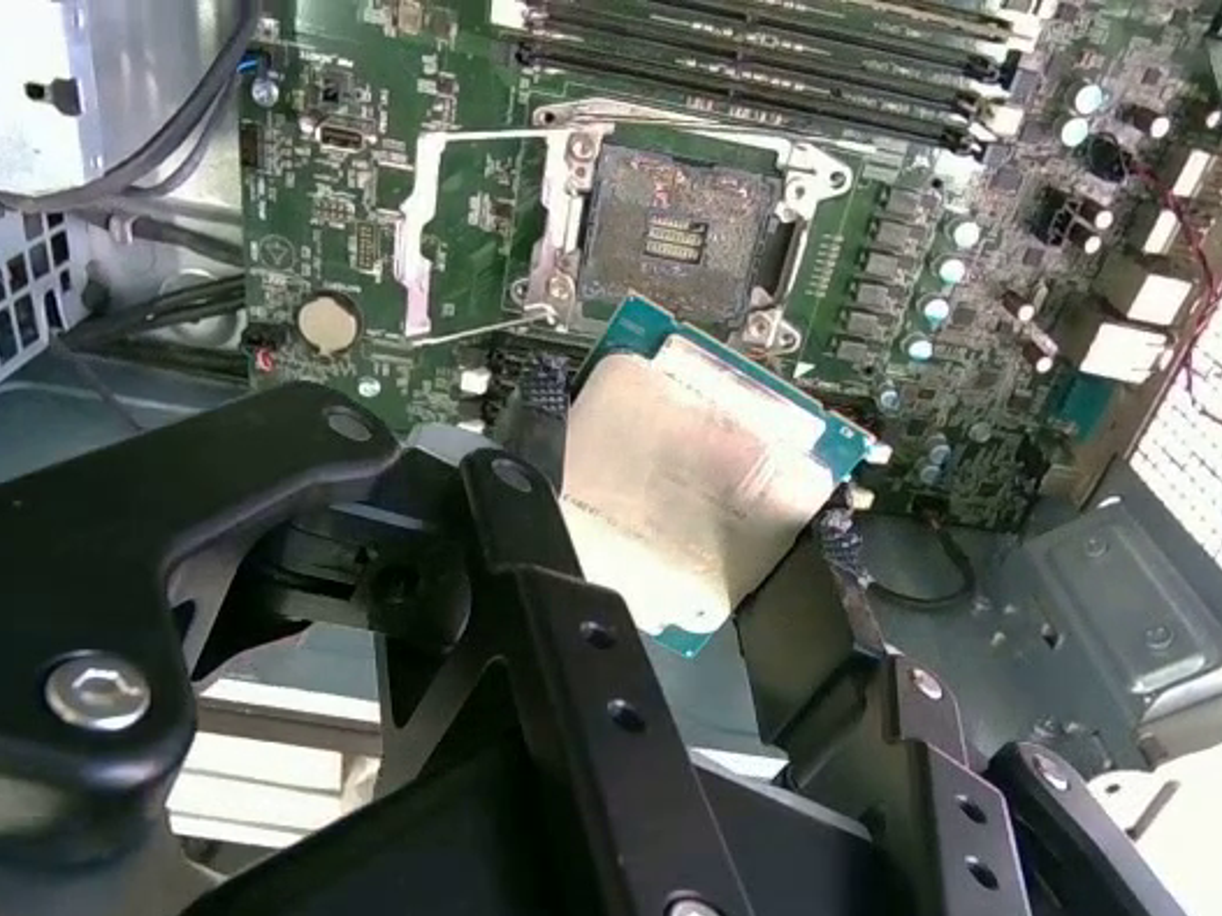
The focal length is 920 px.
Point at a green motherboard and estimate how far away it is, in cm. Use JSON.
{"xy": [852, 186], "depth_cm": 29.4}
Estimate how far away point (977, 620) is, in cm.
31.9
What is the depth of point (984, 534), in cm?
36.3
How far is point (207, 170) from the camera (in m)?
0.310
